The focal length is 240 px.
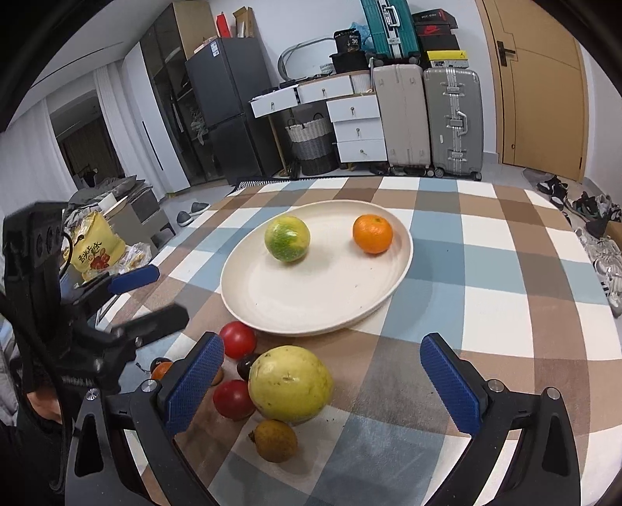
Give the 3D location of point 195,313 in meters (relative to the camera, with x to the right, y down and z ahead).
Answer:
(-0.171, 0.060, 0.285)

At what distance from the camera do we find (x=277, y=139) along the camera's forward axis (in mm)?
2104

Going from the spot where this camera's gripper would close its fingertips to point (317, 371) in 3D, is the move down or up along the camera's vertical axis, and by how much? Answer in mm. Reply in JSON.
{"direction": "down", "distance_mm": 31}

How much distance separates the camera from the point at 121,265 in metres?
0.680

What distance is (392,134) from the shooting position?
61.79 inches

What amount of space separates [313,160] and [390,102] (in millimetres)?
883

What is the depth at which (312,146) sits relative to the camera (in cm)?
191.6

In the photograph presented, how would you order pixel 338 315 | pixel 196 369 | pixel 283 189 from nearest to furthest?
1. pixel 196 369
2. pixel 338 315
3. pixel 283 189

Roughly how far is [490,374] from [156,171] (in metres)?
4.470

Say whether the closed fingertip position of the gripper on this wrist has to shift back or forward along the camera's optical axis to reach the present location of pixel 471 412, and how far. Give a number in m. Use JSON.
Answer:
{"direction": "back", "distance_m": 0.072}

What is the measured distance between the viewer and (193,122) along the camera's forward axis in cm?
224.1

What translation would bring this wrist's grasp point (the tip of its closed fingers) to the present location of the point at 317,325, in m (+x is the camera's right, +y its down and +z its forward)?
(-0.006, 0.017, 0.097)

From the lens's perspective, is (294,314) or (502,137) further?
(502,137)

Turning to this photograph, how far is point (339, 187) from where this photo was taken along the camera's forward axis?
0.470 meters

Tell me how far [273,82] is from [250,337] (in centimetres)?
273.6

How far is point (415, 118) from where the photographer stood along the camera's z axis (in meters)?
1.404

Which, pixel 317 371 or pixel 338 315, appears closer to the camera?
pixel 317 371

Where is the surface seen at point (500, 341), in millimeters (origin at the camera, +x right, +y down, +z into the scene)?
(160, 65, 163)

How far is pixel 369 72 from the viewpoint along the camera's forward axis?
1.284m

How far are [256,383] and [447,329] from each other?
0.166 meters

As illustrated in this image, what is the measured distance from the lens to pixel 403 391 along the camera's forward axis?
163mm

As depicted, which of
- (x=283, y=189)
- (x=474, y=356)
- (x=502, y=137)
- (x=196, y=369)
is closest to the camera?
(x=196, y=369)

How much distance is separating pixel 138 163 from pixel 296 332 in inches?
169.29

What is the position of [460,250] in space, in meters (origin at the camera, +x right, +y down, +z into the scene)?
(0.169, -0.022, 0.258)

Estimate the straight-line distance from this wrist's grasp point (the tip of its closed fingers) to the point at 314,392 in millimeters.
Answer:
44

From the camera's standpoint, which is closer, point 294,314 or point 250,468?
point 250,468

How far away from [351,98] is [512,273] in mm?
1814
